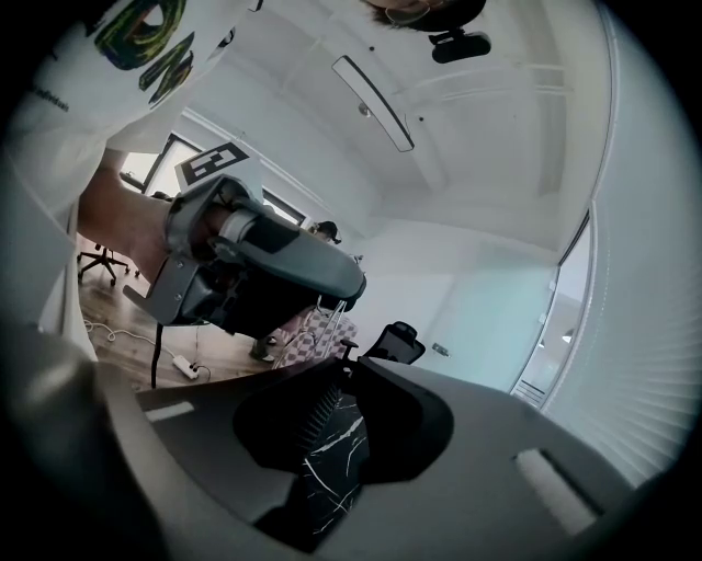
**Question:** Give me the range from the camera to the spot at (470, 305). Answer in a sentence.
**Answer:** Its depth is about 1.51 meters.

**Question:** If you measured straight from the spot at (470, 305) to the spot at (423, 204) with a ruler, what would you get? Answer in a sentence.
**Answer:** It comes to 1.87 meters.

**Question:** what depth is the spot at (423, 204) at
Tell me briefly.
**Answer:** Roughly 2.56 meters from the viewpoint.

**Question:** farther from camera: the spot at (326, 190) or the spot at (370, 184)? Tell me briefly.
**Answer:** The spot at (370, 184), by depth.

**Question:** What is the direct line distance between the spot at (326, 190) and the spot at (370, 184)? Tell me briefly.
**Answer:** Around 1.05 meters, point to point.

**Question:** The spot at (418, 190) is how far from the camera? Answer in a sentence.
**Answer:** The camera is 2.77 meters from the spot at (418, 190).

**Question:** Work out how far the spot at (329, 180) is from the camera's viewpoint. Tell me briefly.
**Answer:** 2.72 meters, roughly.

